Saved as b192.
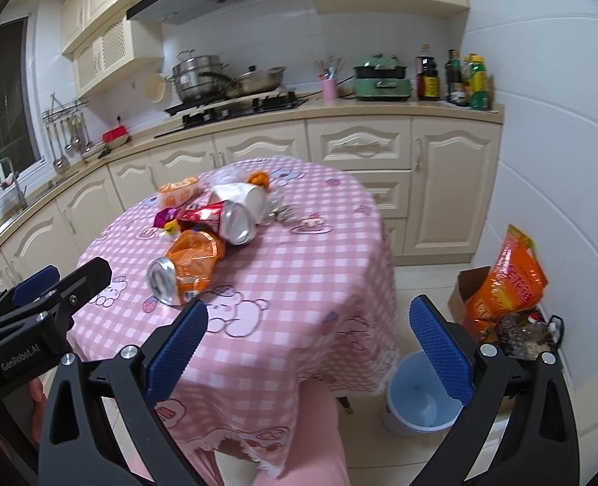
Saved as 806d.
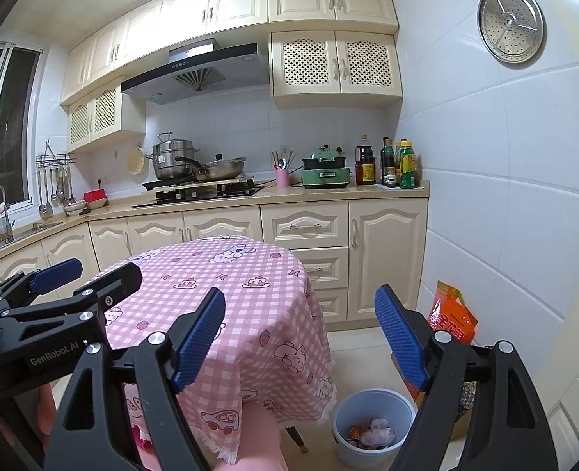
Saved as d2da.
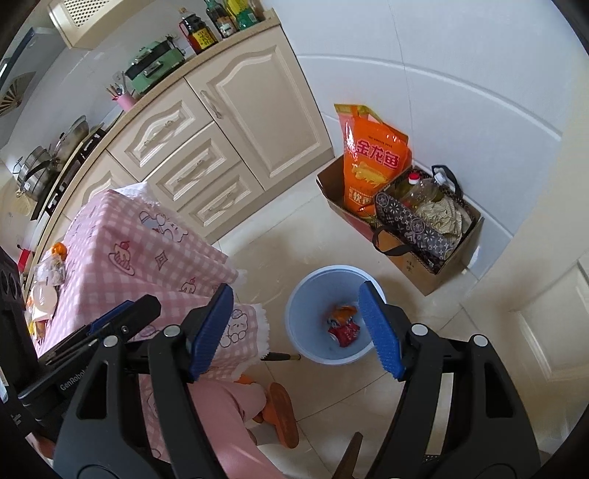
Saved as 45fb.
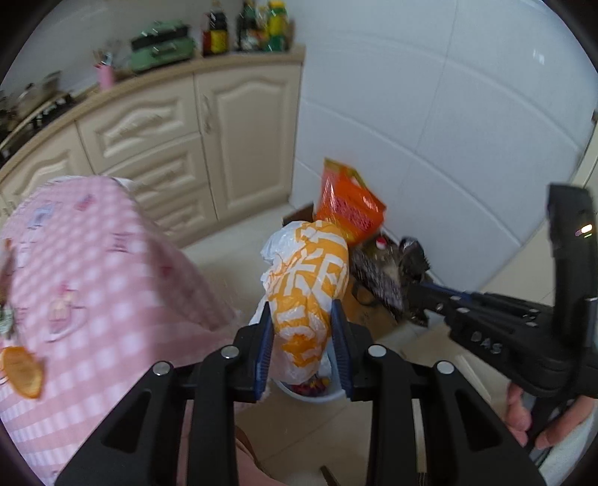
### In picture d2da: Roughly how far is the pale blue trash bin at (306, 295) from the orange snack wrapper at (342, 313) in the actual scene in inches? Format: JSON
{"result_in": 7.3}

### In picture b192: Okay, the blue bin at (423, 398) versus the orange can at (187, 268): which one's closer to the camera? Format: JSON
{"result": "orange can"}

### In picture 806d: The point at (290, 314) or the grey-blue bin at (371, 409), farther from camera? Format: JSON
{"result": "grey-blue bin at (371, 409)"}

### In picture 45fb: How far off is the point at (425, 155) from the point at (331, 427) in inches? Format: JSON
{"result_in": 35.3}

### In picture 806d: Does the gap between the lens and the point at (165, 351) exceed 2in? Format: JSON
{"result": true}

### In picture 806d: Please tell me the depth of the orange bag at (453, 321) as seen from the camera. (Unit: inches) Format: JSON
{"result_in": 29.5}

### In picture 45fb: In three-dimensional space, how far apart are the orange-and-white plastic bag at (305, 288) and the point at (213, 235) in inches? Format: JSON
{"result_in": 41.1}

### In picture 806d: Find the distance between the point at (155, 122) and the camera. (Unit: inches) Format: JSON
{"result_in": 60.3}

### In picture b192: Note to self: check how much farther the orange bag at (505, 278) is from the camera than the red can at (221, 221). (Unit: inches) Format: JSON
{"result_in": 15.7}

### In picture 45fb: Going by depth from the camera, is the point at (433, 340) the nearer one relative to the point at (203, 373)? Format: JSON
{"result": false}

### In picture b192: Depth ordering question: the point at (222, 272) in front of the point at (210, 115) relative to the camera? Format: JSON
{"result": true}

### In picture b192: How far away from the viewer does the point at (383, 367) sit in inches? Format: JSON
{"result_in": 16.7}

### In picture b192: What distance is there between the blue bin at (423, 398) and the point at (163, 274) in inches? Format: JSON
{"result_in": 34.3}

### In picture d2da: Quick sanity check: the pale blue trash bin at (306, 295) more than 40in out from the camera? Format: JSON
{"result": false}

